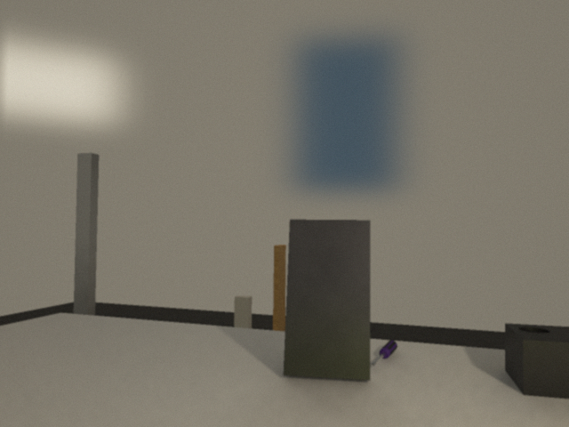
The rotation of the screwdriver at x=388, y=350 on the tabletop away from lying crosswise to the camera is 65 deg.
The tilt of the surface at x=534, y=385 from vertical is 0 deg.
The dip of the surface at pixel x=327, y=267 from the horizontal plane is 77 deg.
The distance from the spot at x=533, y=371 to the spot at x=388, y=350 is 9.6 inches.
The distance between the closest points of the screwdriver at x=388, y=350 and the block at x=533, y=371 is 7.2 inches.
